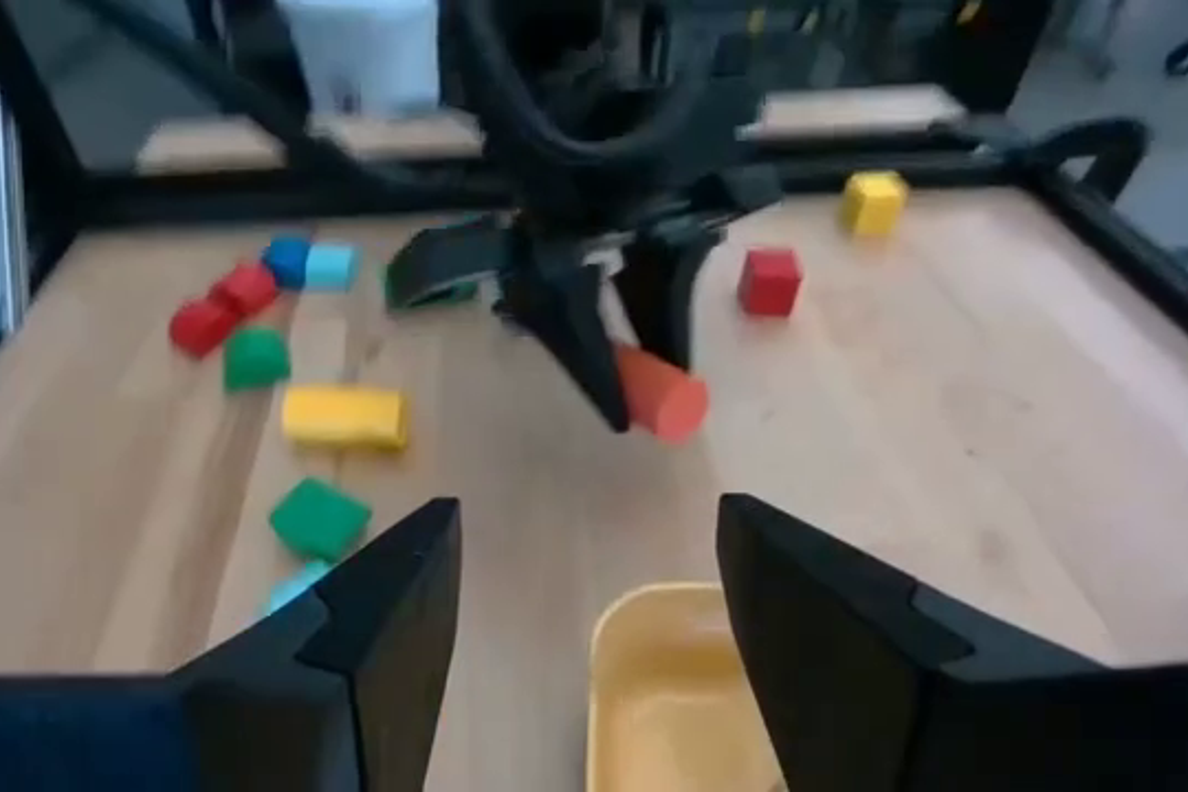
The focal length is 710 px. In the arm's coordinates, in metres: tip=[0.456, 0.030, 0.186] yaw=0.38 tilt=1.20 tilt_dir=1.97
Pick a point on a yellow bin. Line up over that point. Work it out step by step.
Yellow bin: pixel (676, 733)
Going straight down, the gripper lands: below the picture
Offset right in the picture: about 0.034 m
Offset up in the picture: about 0.045 m
Picture right, in the arm's axes = (cos(yaw), sin(yaw)) = (cos(0.38), sin(0.38)) = (0.929, 0.371)
Picture up, in the arm's axes = (-sin(yaw), cos(yaw)) = (-0.371, 0.929)
Move = offset right * picture right + offset up * picture up = 0.034 * (0.929, 0.371) + 0.045 * (-0.371, 0.929) = (0.015, 0.054) m
Goal = tip + move = (0.456, 0.030) + (0.015, 0.054) = (0.471, 0.084) m
Length of the move = sqrt(0.015^2 + 0.054^2) = 0.056 m
Lined up already (within 0.02 m)? 0.056 >= 0.02, so no
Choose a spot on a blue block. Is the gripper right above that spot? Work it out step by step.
Blue block: pixel (284, 256)
Going straight down, the gripper lands: below the picture
Offset right in the picture: about -0.179 m
Offset up in the picture: about 0.346 m
Picture right, in the arm's axes = (cos(yaw), sin(yaw)) = (cos(0.38), sin(0.38)) = (0.929, 0.371)
Picture up, in the arm's axes = (-sin(yaw), cos(yaw)) = (-0.371, 0.929)
Move = offset right * picture right + offset up * picture up = -0.179 * (0.929, 0.371) + 0.346 * (-0.371, 0.929) = (-0.295, 0.255) m
Goal = tip + move = (0.456, 0.030) + (-0.295, 0.255) = (0.161, 0.285) m
Length of the move = sqrt((-0.295)^2 + 0.255^2) = 0.390 m
Lined up (within 0.02 m)? 0.390 >= 0.02, so no
